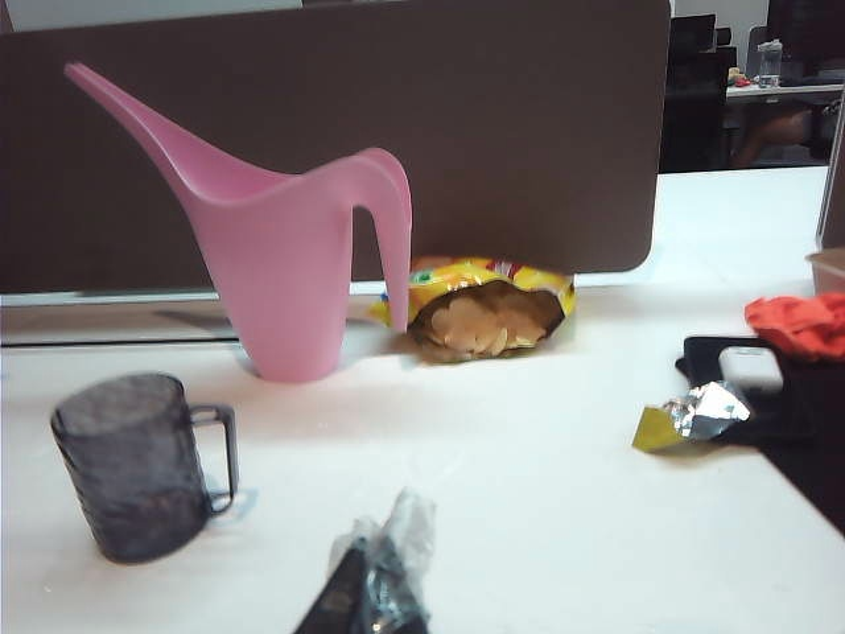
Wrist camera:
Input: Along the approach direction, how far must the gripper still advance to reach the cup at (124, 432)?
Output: 198mm.
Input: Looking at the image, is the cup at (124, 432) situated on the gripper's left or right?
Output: Left.
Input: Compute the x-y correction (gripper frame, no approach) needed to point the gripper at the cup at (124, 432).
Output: Left by 173mm and down by 160mm.
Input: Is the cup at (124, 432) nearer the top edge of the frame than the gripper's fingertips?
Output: Yes.
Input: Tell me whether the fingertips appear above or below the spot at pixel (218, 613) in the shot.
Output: Above.
